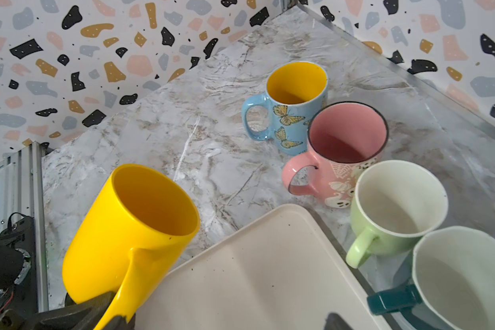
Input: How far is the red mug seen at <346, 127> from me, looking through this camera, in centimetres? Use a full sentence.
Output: Relative to the camera, the red mug seen at <346, 127> sits at a depth of 35.0 centimetres.
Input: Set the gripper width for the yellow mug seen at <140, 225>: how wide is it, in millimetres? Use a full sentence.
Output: The real-world width of the yellow mug seen at <140, 225> is close to 67 millimetres.
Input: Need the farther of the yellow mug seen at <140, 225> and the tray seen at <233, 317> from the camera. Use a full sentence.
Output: Comparing the yellow mug seen at <140, 225> with the tray seen at <233, 317>, the object at greater depth is the tray.
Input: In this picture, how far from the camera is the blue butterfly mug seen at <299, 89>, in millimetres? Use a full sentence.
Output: The blue butterfly mug seen at <299, 89> lies at roughly 419 millimetres from the camera.
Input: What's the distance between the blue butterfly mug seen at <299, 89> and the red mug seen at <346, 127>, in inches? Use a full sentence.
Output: distance from the blue butterfly mug seen at <299, 89> to the red mug seen at <346, 127> is roughly 4.2 inches
